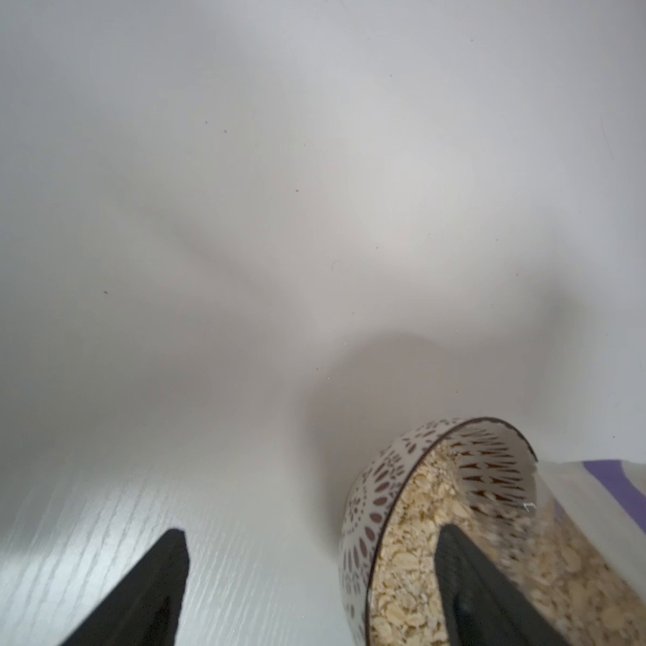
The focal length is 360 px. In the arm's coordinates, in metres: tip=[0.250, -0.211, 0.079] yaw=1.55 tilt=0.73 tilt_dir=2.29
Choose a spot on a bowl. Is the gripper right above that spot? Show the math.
Bowl: at (365, 504)
Going straight down, the gripper lands at: (231, 460)
Gap right in the picture: about 0.035 m
Gap up in the picture: about -0.010 m
Picture right, in the arm's axes = (cos(yaw), sin(yaw)) = (cos(1.55), sin(1.55)) = (0.021, 1.000)
Picture up, in the arm's axes = (-sin(yaw), cos(yaw)) = (-1.000, 0.021)
Move = gap right * picture right + gap up * picture up = 0.035 * (0.021, 1.000) + (-0.010) * (-1.000, 0.021) = (0.011, 0.035) m
New position = tip + move = (0.250, -0.211) + (0.011, 0.035) = (0.261, -0.176) m
Distance to move = sqrt(0.011^2 + 0.035^2) = 0.037 m
Lined up (within 0.02 m)? 0.037 >= 0.02, so no
